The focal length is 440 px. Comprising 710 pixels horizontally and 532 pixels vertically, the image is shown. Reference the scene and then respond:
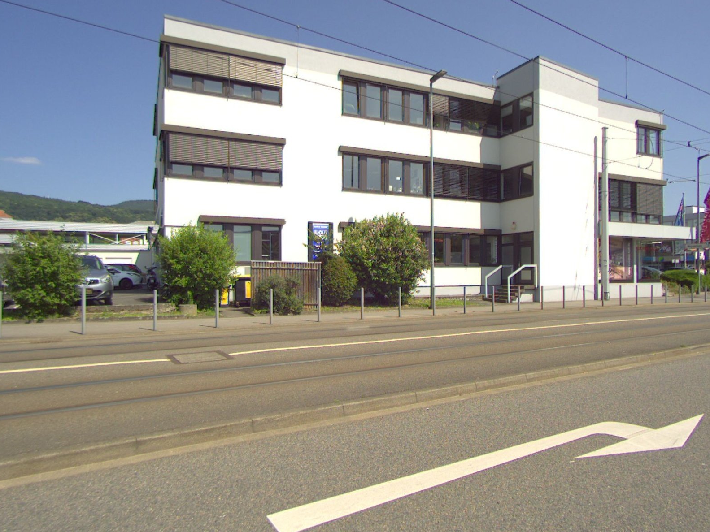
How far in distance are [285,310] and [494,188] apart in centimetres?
1562

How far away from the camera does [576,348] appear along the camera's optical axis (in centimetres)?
816

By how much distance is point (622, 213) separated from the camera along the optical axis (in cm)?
3163

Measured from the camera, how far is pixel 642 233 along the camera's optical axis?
27.5m

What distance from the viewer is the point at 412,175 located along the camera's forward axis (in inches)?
941

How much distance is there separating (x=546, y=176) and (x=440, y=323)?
14985mm

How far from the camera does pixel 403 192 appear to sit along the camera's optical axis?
880 inches

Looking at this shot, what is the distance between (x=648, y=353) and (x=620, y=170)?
24001 millimetres

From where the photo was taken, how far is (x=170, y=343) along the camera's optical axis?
8.08m

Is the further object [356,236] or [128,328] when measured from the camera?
[356,236]

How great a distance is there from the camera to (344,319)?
1254 centimetres

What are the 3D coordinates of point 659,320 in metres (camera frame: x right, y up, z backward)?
(8.73, -1.51, -13.19)

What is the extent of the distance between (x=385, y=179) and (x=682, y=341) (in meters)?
14.8

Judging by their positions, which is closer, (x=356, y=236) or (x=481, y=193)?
(x=356, y=236)

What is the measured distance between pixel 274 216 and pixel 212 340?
11.4m

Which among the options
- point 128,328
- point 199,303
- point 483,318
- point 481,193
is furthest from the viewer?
point 481,193

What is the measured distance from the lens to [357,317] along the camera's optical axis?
13025mm

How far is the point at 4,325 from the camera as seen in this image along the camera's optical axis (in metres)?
9.66

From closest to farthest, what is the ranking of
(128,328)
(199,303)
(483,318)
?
(128,328)
(483,318)
(199,303)

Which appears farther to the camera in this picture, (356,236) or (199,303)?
(356,236)

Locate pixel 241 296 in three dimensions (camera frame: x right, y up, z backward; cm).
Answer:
(-441, -113, -1683)

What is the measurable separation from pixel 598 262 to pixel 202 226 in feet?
69.8

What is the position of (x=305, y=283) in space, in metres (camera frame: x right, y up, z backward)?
(-1.84, -0.62, -16.24)
